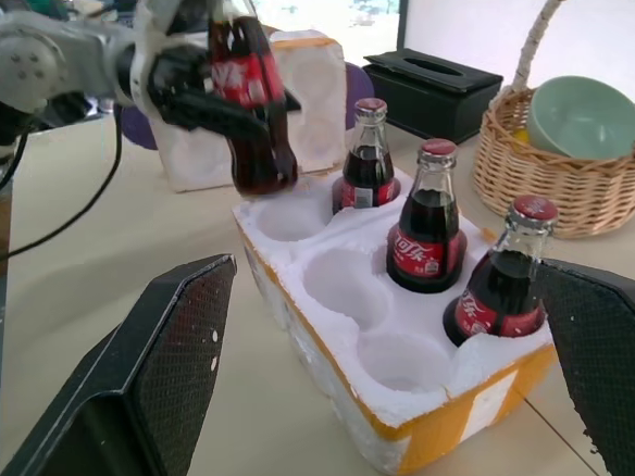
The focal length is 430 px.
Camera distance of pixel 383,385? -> 27.1 centimeters
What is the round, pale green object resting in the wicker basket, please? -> A pale green bowl.
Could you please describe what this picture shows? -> A robot gripper holds a dark soda bottle with a red label above a white foam holder containing three similar bottles, on a pale table with a wicker basket and a black box behind.
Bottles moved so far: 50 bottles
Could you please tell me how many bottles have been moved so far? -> So far, 50 bottles have been moved.
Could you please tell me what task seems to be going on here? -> A robot arm seems to be moving soda bottles into or out of a foam holder.
